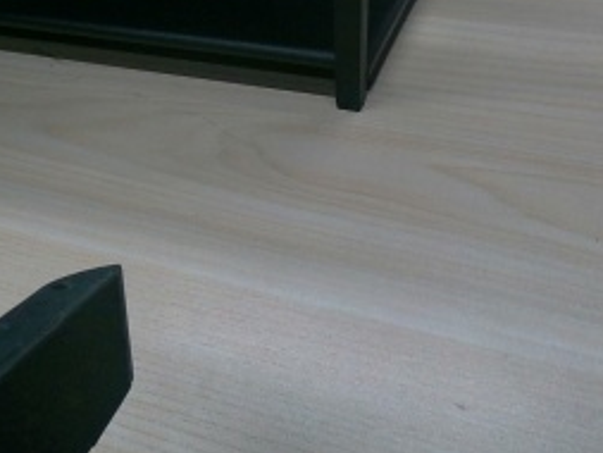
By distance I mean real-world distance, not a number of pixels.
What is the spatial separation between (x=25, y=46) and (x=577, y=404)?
0.389 metres

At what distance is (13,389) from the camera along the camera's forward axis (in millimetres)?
63

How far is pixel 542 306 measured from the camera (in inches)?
7.80

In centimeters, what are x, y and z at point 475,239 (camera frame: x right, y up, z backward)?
(7.7, -0.6, -22.4)

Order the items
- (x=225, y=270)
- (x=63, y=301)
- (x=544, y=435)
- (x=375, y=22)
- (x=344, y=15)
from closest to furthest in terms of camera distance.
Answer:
1. (x=63, y=301)
2. (x=544, y=435)
3. (x=225, y=270)
4. (x=344, y=15)
5. (x=375, y=22)

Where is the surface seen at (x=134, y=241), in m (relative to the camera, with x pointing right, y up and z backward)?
(-0.075, -0.007, -0.239)

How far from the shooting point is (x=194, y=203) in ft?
0.831

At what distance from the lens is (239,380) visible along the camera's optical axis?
0.187 meters

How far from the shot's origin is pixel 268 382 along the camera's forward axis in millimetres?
185

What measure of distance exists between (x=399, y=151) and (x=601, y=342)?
132 mm

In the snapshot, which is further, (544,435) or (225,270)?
(225,270)

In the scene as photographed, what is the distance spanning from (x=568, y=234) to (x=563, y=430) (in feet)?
0.300

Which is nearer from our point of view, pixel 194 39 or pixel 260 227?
pixel 260 227

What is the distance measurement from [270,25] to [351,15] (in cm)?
6.7

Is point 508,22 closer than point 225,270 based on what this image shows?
No

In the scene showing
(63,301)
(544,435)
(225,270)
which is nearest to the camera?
(63,301)

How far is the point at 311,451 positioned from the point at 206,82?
0.235 metres

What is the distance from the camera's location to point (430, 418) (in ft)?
0.560

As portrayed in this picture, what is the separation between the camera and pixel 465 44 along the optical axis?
1.108 feet

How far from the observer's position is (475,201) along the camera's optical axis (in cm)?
24.0

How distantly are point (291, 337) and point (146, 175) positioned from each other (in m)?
0.125

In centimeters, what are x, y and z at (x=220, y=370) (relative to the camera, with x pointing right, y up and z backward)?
(-3.0, -5.3, -19.0)

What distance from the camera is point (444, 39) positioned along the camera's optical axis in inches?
13.56
